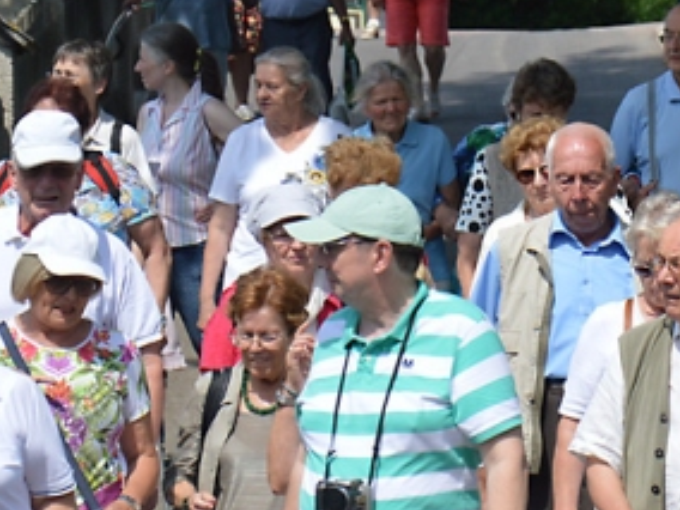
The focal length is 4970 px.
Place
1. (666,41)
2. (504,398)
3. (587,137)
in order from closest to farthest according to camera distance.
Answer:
(504,398), (587,137), (666,41)

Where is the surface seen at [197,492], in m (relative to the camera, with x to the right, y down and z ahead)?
(-0.35, 0.59, 12.42)

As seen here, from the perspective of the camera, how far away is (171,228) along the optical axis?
19773 millimetres

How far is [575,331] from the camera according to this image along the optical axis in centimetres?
1375

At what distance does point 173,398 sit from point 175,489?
380 inches

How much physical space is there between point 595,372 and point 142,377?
1310mm

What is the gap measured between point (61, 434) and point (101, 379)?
0.84 metres

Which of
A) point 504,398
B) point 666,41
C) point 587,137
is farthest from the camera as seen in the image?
point 666,41

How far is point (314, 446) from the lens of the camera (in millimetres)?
10676

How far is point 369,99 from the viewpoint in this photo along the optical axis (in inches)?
688

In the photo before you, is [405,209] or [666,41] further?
[666,41]

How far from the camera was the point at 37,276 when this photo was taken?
12.1 meters

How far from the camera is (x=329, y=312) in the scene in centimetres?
1223

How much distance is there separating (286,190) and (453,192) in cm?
448

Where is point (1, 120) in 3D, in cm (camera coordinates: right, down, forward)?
(-156, -62, 2302)

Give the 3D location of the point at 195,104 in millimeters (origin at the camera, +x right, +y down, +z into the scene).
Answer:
(-575, -600, 19793)

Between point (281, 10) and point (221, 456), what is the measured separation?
43.3 ft

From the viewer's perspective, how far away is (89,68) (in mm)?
17907

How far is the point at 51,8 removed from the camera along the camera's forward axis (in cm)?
2688

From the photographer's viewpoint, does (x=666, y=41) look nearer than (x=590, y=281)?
No

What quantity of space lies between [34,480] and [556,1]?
64184 millimetres

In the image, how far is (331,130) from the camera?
17616mm

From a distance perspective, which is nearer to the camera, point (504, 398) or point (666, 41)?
point (504, 398)
